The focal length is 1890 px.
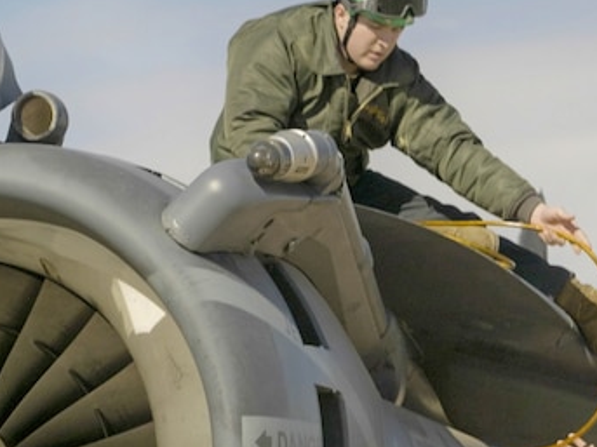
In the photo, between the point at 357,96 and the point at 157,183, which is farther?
the point at 357,96

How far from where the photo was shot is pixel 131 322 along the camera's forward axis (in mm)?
5009

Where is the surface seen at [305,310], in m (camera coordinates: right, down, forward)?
(0.02, 0.24, 5.15)

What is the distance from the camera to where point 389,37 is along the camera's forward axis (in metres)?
6.35

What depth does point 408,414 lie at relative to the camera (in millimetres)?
5760

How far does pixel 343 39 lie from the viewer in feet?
20.8

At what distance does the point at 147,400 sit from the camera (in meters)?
5.29

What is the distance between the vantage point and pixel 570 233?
6.11m

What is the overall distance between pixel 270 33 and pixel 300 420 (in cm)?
195

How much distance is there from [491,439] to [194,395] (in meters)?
2.40

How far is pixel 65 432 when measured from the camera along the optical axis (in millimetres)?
5359

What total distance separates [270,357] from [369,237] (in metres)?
1.41

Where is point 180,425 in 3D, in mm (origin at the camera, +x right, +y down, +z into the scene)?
(-304, 520, 4860)

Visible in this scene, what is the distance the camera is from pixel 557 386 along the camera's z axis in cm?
678

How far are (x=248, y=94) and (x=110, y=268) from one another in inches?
52.2

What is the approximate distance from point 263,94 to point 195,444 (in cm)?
170

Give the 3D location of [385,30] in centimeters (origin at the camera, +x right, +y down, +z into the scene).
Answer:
(28, -64, 631)

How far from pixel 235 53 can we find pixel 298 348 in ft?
5.56

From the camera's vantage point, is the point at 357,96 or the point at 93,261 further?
the point at 357,96

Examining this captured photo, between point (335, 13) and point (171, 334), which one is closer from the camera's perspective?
point (171, 334)

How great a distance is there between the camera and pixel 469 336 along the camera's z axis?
657 centimetres
